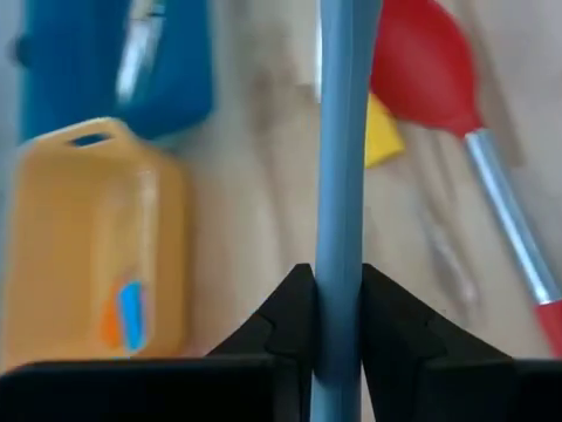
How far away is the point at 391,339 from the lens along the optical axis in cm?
7.0

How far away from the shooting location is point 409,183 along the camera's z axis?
249mm

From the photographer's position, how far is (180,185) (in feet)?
1.068

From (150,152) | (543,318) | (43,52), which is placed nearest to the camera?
(543,318)

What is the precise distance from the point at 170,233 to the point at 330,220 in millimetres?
241

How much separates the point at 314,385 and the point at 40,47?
0.450 m

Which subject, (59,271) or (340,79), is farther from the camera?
(59,271)

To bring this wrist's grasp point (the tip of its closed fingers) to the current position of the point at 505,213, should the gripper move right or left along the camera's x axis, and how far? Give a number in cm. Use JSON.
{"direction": "right", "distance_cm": 11.7}

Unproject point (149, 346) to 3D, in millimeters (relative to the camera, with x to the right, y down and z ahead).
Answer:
(-97, 100, 282)

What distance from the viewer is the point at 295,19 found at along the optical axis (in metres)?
0.313

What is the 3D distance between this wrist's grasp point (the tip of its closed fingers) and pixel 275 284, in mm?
185

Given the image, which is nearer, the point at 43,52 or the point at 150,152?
the point at 150,152

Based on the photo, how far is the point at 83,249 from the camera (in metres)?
0.377

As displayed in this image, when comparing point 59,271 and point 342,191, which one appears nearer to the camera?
point 342,191

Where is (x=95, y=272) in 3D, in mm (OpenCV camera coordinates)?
(-183, 61, 381)

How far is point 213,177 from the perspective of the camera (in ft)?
1.092

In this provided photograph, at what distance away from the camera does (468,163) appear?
0.233 m

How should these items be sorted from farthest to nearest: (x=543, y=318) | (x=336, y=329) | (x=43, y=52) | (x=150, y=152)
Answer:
(x=43, y=52)
(x=150, y=152)
(x=543, y=318)
(x=336, y=329)

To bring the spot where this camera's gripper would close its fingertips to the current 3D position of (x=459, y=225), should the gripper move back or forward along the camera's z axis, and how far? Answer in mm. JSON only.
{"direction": "forward", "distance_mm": 122}

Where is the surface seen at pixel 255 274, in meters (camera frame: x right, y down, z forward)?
(-0.019, 0.050, 0.299)

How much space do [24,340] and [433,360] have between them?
0.373 metres

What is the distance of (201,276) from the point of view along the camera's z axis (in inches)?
12.78

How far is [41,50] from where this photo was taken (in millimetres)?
397

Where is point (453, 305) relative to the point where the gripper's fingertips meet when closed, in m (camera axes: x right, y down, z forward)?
(0.090, 0.038, 0.117)

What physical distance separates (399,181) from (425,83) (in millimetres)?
64

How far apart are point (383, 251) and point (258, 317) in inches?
7.61

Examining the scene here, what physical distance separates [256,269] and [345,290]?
21.6cm
